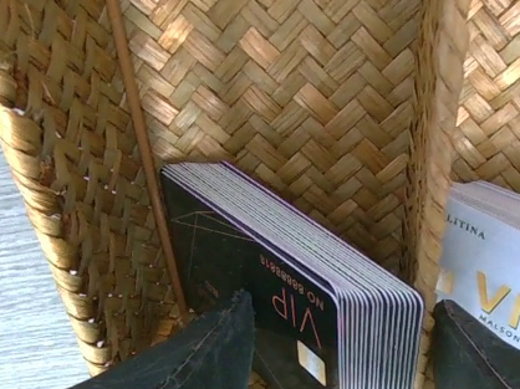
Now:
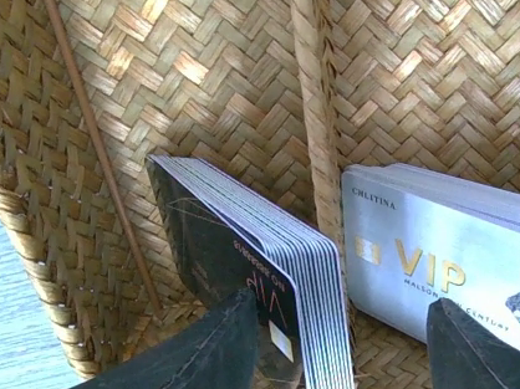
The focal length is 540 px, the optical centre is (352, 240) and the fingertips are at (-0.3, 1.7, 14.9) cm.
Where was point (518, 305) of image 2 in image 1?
out of view
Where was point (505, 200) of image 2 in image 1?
out of view
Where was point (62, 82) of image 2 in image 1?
[106, 51]
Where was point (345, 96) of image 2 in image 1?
[442, 100]
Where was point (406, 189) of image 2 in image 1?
[499, 217]
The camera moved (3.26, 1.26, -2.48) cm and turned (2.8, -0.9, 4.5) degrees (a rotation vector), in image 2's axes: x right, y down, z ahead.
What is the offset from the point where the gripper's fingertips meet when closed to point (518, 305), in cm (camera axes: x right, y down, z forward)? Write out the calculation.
In image 1: out of view, so can't triangulate
Estimated depth ≈ 15.3 cm
Right of the camera = (x − centre x) × depth / focal length = (518 − 352) × 15.3 / 540 = 4.7 cm
Down from the camera = (y − centre y) × depth / focal length = (305 − 240) × 15.3 / 540 = 1.8 cm
From the fingertips = (right, down, depth) − fingertips = (4.7, 1.8, 15.3) − (-0.3, 1.7, 14.9) = (5.0, 0.1, 0.4) cm
Between the fingers? no
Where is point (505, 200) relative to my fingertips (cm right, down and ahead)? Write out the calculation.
In image 1: out of view, so can't triangulate
Estimated depth ≈ 15.9 cm
Right of the camera = (x − centre x) × depth / focal length = (505 − 352) × 15.9 / 540 = 4.5 cm
Down from the camera = (y − centre y) × depth / focal length = (200 − 240) × 15.9 / 540 = -1.2 cm
From the fingertips = (right, down, depth) − fingertips = (4.5, -1.2, 15.9) − (-0.3, 1.7, 14.9) = (4.8, -2.9, 1.0) cm
Between the fingers? no
